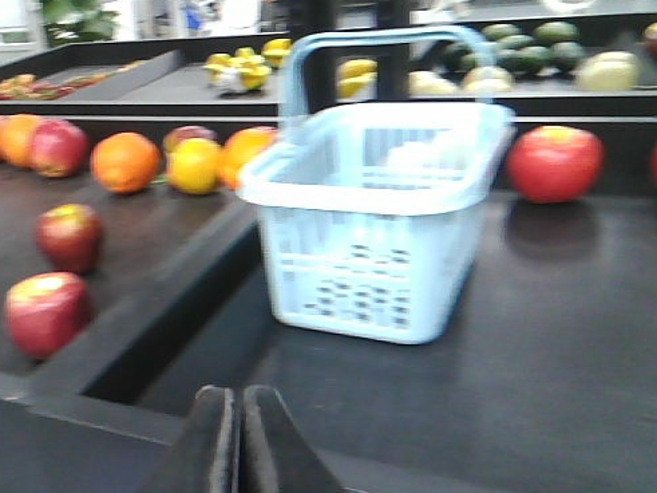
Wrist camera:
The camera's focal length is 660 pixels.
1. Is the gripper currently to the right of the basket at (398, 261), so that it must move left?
No.
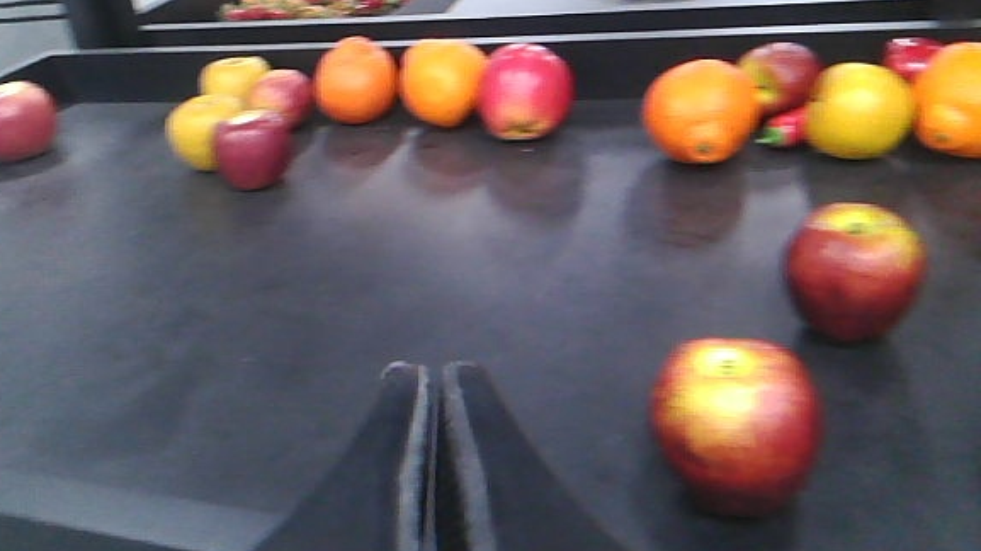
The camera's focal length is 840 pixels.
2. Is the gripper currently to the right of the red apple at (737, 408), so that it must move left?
No.
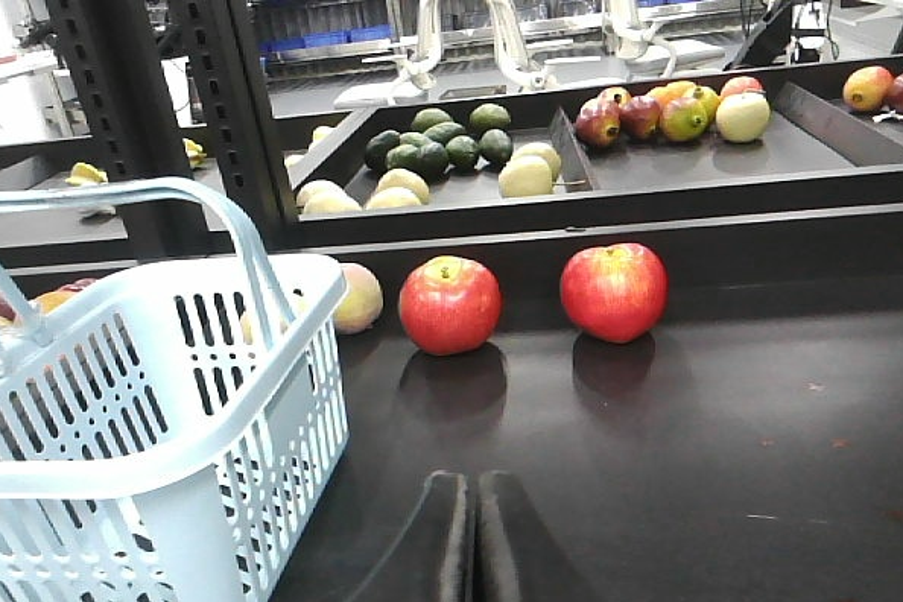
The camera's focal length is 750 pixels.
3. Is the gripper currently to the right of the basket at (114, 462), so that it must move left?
Yes.
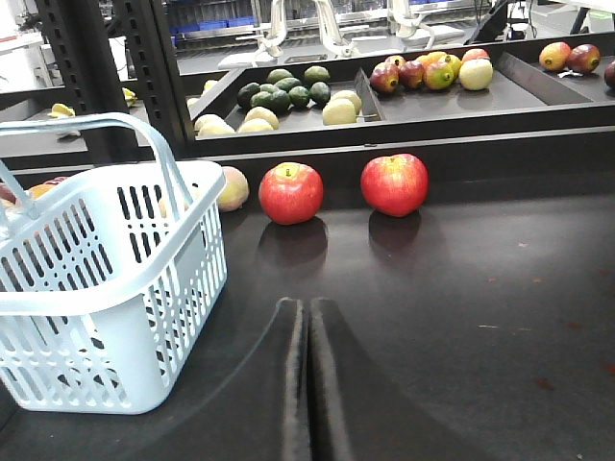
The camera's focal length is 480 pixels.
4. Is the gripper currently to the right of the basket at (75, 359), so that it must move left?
Yes.
